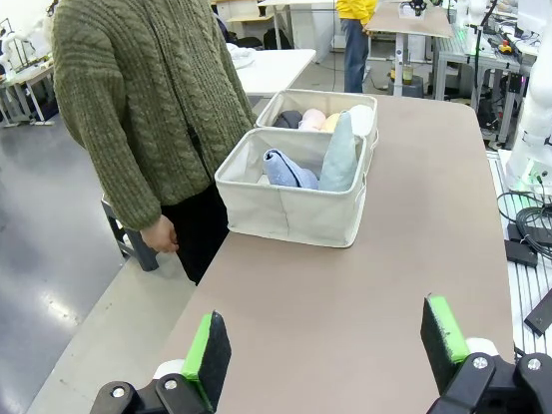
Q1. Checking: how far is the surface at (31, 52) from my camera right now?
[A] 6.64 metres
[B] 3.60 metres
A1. [B]

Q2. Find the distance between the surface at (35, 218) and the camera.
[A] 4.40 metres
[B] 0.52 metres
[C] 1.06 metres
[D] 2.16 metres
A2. [D]

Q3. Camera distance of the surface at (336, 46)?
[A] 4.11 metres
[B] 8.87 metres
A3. [A]

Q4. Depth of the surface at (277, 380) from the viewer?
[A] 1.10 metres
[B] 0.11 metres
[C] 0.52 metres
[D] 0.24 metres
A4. [C]

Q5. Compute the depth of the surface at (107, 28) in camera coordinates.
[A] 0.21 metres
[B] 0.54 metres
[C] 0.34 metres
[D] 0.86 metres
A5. [B]

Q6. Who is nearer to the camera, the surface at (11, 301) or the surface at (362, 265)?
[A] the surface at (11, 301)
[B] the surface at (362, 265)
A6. [B]

